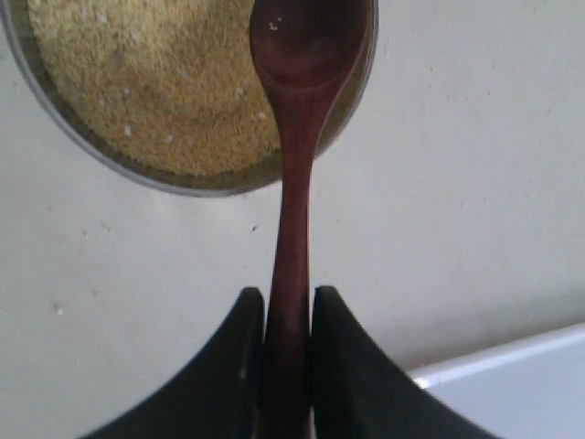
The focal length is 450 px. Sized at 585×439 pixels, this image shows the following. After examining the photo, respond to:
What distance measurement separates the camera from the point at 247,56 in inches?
7.91

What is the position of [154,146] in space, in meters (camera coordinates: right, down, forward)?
(-0.057, -0.022, 0.189)

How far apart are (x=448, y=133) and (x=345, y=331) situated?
0.226 meters

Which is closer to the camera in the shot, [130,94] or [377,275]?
[130,94]

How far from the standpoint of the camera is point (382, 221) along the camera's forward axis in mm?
281

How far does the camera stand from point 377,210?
0.914 feet

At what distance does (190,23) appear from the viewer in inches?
7.51

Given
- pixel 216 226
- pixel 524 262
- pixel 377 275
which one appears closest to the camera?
pixel 216 226

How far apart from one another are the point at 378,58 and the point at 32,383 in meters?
0.253

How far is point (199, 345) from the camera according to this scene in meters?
0.251

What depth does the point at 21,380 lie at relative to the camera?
0.222 metres

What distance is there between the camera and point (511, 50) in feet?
0.972

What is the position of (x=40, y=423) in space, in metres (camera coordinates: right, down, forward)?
(-0.125, 0.112, 0.227)

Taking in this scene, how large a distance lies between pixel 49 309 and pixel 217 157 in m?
0.114

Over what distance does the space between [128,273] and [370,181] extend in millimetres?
147

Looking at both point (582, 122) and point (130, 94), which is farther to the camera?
point (582, 122)

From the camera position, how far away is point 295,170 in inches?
4.66
